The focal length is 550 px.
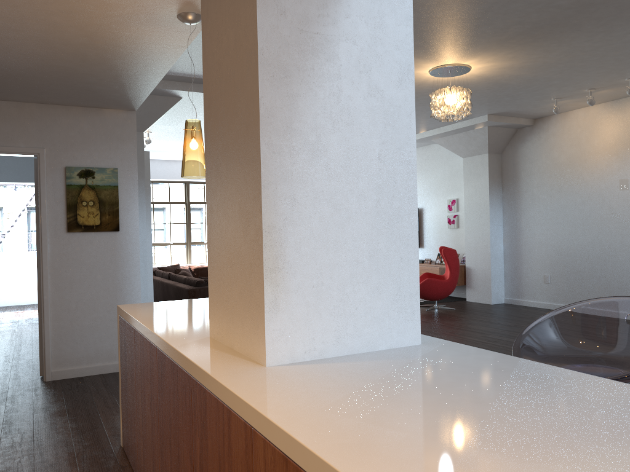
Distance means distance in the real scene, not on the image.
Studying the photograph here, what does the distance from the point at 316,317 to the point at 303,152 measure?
1.75ft

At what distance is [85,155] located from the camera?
16.7 feet

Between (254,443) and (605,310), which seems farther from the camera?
(605,310)

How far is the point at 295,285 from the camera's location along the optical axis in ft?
5.68

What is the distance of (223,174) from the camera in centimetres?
201

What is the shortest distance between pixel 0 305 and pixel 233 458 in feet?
35.9

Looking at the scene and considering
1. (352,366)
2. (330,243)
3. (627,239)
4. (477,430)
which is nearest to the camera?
(477,430)

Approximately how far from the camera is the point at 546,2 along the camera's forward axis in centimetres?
418

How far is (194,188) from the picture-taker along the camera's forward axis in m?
12.8

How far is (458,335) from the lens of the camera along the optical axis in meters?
6.53

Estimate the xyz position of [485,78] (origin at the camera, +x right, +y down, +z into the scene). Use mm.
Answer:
(1947, -1799, 6221)

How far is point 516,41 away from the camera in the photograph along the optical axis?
5021 millimetres

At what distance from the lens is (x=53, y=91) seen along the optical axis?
4.53 metres

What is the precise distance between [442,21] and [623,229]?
460cm

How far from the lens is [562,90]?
6838 mm

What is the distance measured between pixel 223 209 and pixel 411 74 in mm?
836

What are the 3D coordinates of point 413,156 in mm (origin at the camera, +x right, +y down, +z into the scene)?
(353, -285, 1952)

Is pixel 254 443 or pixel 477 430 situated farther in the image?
pixel 254 443

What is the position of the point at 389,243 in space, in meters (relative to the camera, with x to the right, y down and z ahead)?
(0.26, 0.03, 1.90)

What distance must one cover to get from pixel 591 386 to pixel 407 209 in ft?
2.68

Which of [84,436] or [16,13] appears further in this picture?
[84,436]

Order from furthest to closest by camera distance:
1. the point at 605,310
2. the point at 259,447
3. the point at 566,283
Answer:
the point at 566,283
the point at 605,310
the point at 259,447

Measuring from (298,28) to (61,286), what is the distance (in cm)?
410
